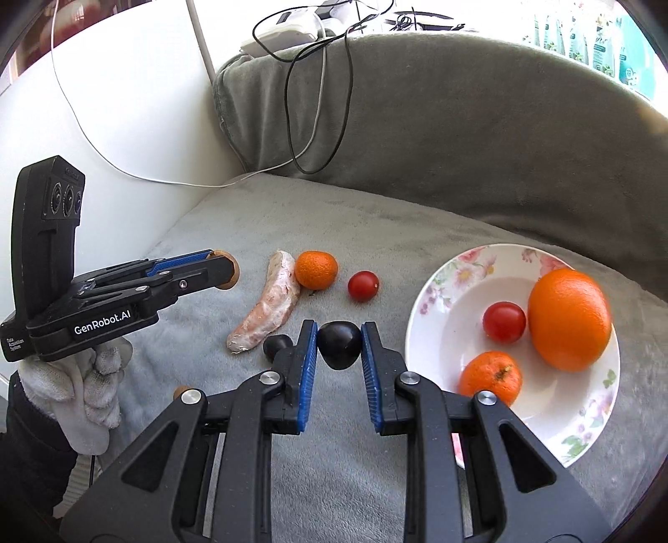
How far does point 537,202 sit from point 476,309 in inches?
6.03

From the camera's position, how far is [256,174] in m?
0.407

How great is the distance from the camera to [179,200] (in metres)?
0.367

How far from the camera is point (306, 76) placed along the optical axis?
0.819 feet

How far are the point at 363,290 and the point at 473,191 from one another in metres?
0.175

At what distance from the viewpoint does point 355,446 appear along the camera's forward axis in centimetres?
13.4

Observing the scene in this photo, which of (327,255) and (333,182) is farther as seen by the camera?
(333,182)

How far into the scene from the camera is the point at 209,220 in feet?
1.137

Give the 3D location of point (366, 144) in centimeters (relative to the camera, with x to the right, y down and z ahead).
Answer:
(3.8, -14.5, 28.8)

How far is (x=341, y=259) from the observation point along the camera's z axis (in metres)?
0.247

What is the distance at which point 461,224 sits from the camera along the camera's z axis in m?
0.246

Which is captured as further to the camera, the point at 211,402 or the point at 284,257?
the point at 284,257

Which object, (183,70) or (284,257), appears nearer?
(284,257)

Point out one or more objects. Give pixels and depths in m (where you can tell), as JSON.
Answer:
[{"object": "cherry tomato", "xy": [504, 321], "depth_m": 0.143}, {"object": "flowered plate", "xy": [592, 422]}, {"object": "mandarin", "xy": [492, 376], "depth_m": 0.117}, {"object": "peeled pomelo segment", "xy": [267, 309], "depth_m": 0.201}]

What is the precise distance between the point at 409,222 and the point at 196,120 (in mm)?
376

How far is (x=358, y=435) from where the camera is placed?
13.9cm

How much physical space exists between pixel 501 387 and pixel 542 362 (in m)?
0.066

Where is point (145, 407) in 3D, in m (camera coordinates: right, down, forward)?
(-0.178, 0.134, 0.163)
